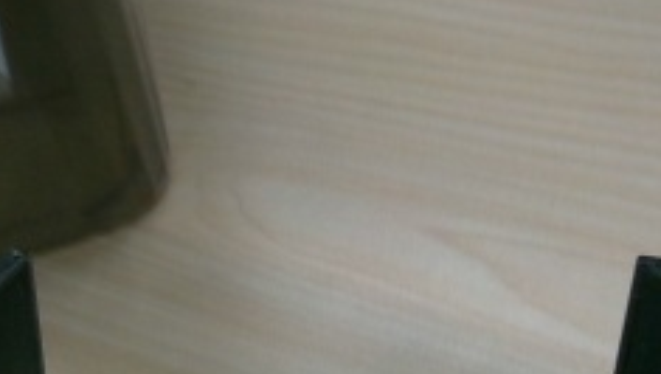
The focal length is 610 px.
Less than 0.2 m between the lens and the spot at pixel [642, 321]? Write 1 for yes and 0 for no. 1
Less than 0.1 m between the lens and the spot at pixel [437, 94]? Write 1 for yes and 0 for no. 0
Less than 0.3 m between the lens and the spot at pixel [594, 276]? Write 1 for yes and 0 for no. 1
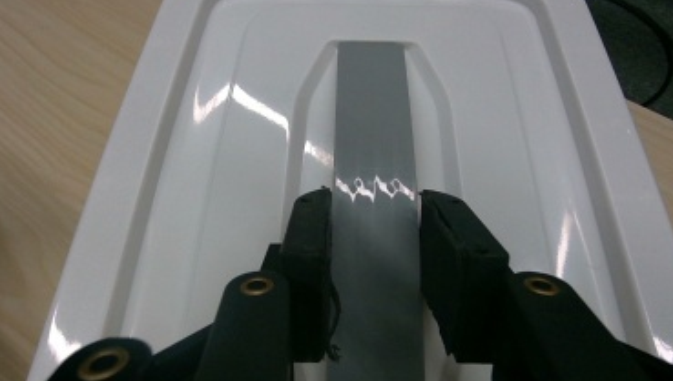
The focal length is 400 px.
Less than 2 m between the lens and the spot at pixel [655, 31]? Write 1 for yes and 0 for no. 1
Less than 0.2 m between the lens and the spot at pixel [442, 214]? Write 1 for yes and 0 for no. 1
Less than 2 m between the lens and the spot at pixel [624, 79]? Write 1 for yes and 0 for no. 1
